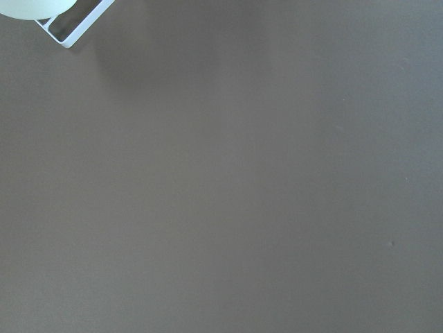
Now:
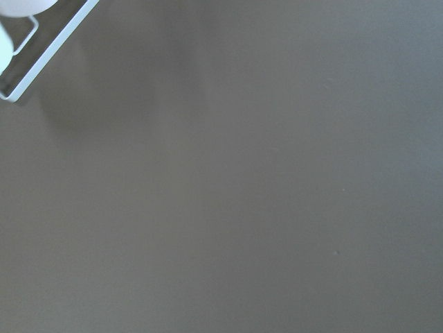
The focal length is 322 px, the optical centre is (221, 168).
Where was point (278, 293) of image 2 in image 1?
[324, 279]
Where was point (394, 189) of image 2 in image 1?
out of view
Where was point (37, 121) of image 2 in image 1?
[90, 72]
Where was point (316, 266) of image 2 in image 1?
[368, 255]
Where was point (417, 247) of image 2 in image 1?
out of view
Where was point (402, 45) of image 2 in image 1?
out of view
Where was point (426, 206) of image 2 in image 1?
out of view
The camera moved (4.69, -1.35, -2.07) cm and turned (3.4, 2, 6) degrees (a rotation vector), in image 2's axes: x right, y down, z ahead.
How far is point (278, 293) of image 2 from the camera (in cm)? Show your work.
In image 1: (324, 279)
Lens distortion: small
With the camera's turn undone = (324, 279) rotated by (-3.4, -2, -6) degrees = (326, 288)
Parallax in x = 326 − 278 = 48 px
Pixels from centre = 326 − 221 = 105 px
Depth = (focal length × move right − pixels from centre × move ahead) ÷ parallax = (322 × 4.69 − 105 × (-2.07)) ÷ 48 = (1510.18 − (-217.35)) ÷ 48 = 1727.53 ÷ 48 = 36.0 cm
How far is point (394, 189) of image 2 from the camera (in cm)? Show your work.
In image 1: out of view, so can't triangulate
Depth by eye ≈ 36.2 cm
